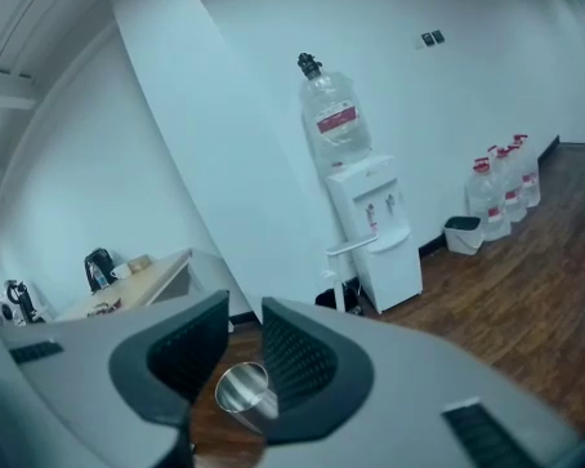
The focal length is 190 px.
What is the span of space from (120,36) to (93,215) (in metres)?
1.591

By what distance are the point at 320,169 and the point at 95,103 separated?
1.832 metres

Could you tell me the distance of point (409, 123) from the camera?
1061mm

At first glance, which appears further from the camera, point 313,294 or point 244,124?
point 313,294

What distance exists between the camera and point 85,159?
37.89 inches

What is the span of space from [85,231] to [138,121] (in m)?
1.226

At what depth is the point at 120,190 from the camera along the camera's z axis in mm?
1094

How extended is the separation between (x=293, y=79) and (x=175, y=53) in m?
0.695

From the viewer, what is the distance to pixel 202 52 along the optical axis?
63.2cm

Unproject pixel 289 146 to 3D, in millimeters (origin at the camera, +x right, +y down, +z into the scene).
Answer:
(-5, -514, 1076)

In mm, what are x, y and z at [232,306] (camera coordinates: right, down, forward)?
(-452, 587, 1488)

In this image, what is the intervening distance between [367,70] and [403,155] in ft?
1.881

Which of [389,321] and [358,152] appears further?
[389,321]

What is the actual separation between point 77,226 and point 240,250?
5.758 feet

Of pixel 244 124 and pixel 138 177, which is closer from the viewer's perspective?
pixel 244 124

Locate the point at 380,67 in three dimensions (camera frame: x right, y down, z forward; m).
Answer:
(0.616, -0.981, 0.928)

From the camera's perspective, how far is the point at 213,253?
4.286 ft

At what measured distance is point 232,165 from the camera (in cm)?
86.2

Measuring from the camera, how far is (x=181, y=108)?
0.732 m

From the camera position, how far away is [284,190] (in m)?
0.924

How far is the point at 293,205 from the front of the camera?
0.955 metres
